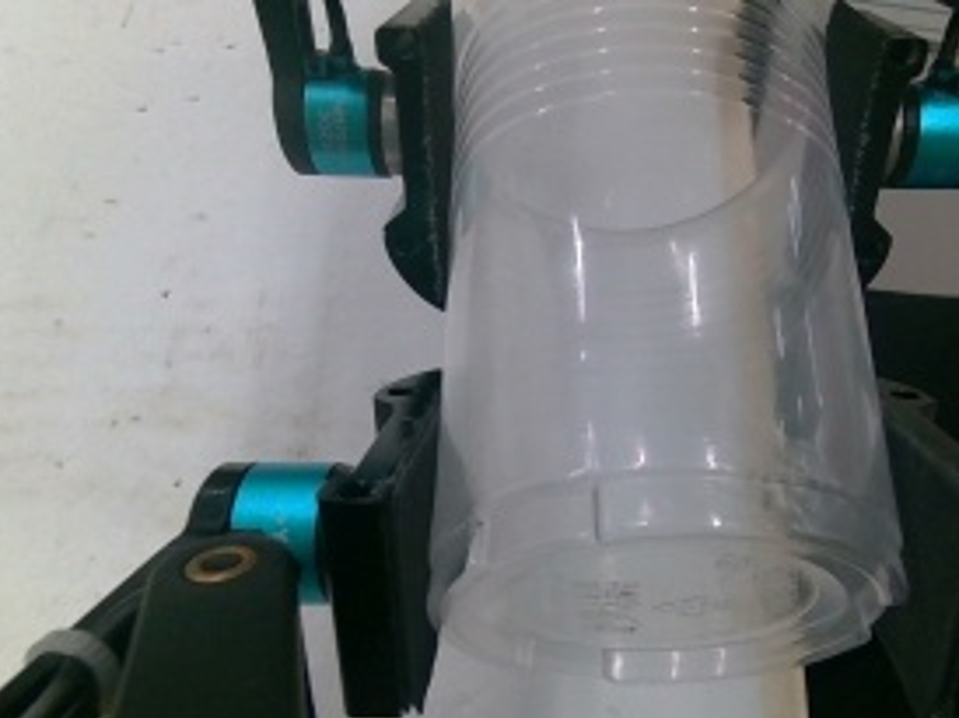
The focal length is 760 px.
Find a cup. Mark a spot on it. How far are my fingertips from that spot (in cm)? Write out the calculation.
Where the fingertips would meet: at (642, 470), depth ~ 11.4 cm
Cup: at (659, 401), depth ~ 8.0 cm
Forward = object depth - fingertip depth = 8.0 - 11.4 = -3.4 cm
Right of the fingertips ~ -0.1 cm
Down from the fingertips ~ -0.9 cm
Distance = sqrt(forward**2 + right**2 + down**2) = sqrt((-3.4)**2 + (-0.1)**2 + (-0.9)**2) = 3.5 cm
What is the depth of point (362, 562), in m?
0.077
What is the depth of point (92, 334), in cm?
25.3
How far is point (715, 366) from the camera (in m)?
0.081
